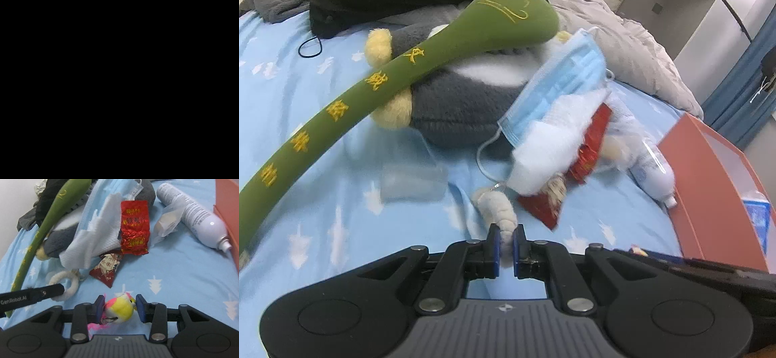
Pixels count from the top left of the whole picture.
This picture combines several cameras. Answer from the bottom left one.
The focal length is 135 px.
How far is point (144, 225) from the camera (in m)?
0.243
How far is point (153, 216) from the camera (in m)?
0.305
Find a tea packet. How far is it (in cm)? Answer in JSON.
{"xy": [134, 225], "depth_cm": 23.9}
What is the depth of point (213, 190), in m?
0.290
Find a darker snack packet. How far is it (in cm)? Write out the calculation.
Location: (108, 270)
Endpoints: (100, 281), (110, 253)
Size in the image = √((110 − 100)² + (281 − 253)²) = 30 px
True size ≈ 5.3 cm
Distance from the camera = focal length × true size / size in the image = 135 × 5.3 / 30 = 23.9 cm
